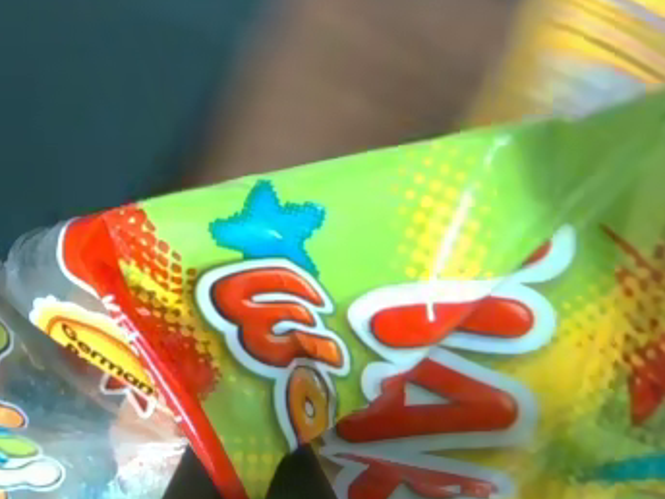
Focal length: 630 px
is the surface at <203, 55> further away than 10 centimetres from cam Yes
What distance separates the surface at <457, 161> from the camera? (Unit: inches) It's about 3.5 inches away.
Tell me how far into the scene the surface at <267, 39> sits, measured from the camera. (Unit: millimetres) Roughly 334 millimetres.
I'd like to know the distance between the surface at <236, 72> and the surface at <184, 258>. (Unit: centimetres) About 26.1 centimetres apart.
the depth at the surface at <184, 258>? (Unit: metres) Its depth is about 0.079 metres.
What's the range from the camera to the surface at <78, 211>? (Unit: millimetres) Looks like 246 millimetres.
